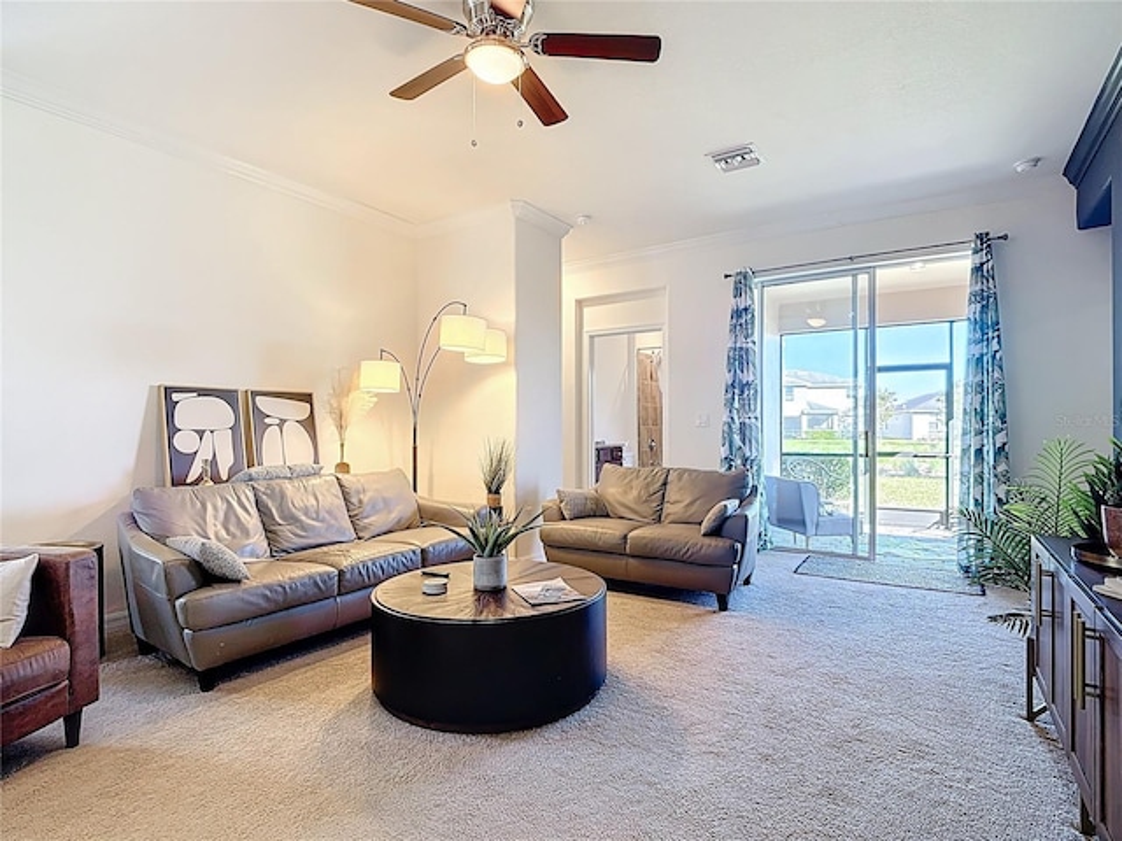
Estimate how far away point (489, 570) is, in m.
2.801
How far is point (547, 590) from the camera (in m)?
2.711
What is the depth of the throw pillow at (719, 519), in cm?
405.1
